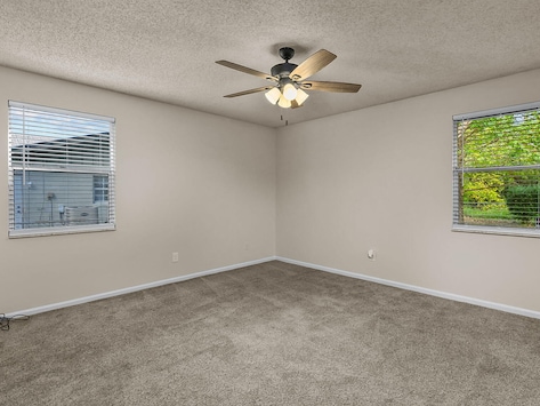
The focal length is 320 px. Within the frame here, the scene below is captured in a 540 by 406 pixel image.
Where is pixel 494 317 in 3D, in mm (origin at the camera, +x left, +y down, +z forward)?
(-2264, 1145, 3076)

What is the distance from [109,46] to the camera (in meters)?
2.80

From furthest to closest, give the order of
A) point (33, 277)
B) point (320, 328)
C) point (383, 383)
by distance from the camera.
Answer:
point (33, 277) > point (320, 328) > point (383, 383)

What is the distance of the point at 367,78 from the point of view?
10.9 ft

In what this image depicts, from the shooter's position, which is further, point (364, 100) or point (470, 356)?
point (364, 100)

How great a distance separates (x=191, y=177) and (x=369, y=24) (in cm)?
327

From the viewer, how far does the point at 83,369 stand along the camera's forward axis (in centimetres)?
244

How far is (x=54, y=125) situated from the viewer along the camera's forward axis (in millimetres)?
3673

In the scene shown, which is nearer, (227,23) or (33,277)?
(227,23)

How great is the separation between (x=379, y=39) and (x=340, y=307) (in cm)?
267

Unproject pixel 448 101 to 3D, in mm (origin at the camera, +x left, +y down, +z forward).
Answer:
(-2113, -1203, 3590)

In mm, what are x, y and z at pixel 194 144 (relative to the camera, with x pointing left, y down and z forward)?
(1085, -862, 4806)

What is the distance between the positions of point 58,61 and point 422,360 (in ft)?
13.4

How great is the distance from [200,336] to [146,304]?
114cm

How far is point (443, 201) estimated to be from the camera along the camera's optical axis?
3.68 m

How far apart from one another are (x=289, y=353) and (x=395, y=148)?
9.55 feet

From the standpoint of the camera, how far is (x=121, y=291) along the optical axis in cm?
415

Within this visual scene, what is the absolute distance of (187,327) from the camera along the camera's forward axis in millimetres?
3113

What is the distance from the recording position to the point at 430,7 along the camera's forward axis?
2033mm

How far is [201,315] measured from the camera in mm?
3413

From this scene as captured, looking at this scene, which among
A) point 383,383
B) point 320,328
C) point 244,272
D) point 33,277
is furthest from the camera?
point 244,272

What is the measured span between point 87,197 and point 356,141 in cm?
356

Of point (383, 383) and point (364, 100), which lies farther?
point (364, 100)
